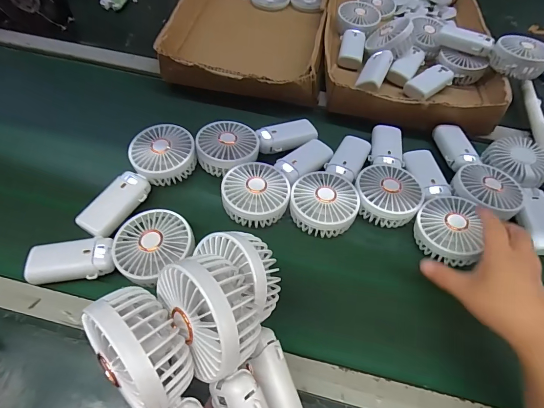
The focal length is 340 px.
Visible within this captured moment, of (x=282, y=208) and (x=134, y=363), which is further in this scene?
(x=282, y=208)

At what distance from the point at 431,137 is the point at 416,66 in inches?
6.75

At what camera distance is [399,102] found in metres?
0.533

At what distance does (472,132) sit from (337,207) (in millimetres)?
312

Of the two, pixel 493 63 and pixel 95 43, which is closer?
pixel 493 63

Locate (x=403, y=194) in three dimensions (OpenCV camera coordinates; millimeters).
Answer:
(170, -12, 443)

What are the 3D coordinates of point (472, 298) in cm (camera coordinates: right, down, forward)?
(18.7, 8.9, 31.9)

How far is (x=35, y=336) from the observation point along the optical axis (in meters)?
0.350

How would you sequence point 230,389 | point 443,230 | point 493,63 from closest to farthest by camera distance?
point 230,389 → point 443,230 → point 493,63

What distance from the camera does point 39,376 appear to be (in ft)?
1.096

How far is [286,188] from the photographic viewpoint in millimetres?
447

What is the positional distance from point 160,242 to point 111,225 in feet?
0.263

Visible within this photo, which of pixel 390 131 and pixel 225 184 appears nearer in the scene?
pixel 225 184

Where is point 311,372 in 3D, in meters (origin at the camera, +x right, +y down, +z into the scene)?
(0.041, 0.175, 0.356)

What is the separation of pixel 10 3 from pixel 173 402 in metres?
0.799

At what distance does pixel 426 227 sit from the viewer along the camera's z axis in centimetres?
42.5

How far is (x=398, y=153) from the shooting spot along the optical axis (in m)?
0.509

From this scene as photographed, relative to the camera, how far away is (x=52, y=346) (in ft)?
1.135

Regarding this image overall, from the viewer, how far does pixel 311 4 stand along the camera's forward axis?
77.7cm

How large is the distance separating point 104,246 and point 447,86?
619 millimetres

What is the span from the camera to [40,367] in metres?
0.338

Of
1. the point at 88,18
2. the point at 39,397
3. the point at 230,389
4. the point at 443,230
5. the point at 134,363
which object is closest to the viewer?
the point at 134,363

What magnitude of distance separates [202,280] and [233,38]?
59.5cm
